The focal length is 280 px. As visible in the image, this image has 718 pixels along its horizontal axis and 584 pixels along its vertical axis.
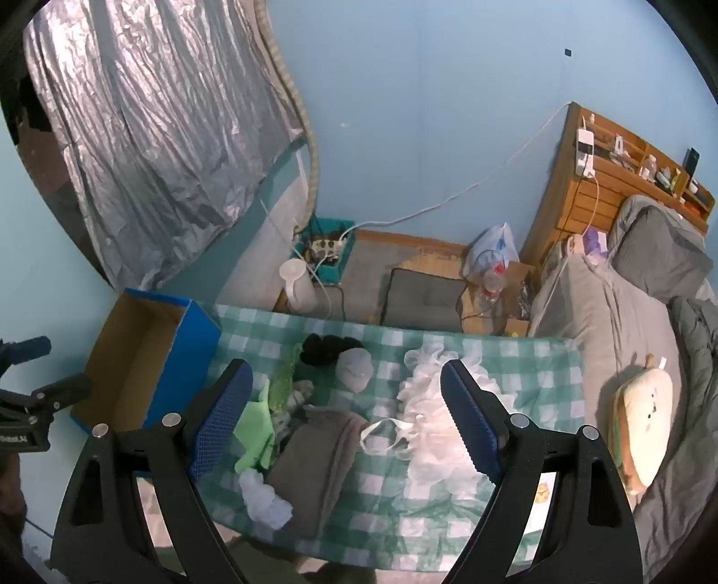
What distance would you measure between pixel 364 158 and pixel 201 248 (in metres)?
0.844

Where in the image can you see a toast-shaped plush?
(644, 427)

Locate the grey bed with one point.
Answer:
(606, 315)

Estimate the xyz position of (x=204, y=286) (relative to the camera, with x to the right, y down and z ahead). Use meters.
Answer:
(-0.469, -0.013, 0.828)

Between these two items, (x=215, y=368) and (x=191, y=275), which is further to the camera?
(x=191, y=275)

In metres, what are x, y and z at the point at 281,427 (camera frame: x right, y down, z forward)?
(-0.089, 0.187, 0.337)

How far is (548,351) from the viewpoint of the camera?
1.261ft

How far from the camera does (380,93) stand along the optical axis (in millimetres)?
888

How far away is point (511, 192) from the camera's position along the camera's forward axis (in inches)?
41.58

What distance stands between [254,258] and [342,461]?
939 mm

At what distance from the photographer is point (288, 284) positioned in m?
1.126

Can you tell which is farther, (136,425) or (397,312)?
(397,312)

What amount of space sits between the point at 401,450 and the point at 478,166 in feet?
3.732

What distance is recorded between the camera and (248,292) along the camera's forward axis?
1.096 metres

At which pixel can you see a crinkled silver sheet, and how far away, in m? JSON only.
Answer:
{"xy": [157, 135], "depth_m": 0.462}

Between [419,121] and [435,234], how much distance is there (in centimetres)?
62.9

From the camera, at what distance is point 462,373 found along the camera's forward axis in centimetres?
9.5

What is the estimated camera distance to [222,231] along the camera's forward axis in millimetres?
666

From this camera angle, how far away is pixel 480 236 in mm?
1309

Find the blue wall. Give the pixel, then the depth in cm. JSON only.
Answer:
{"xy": [449, 112], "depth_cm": 87.2}

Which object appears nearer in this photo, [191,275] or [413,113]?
[191,275]
